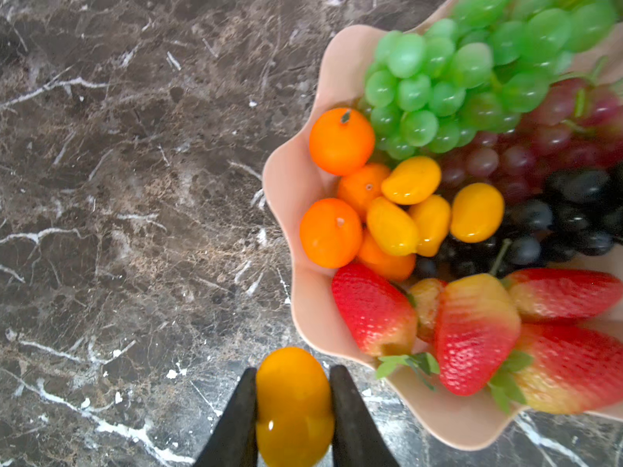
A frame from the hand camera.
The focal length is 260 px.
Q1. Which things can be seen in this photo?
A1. Bowl, grapes, strawberries, small orange and yellow fruits, gripper, marbled surface

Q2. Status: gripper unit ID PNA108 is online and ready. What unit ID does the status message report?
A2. The reported unit ID is PNA108.

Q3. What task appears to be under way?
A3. Moving fruit to or from a bowl

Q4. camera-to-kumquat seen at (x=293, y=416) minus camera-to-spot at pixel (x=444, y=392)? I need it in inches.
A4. -3.1 inches

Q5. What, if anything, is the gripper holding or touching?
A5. The gripper is holding a small, oval, yellow-orange fruit.

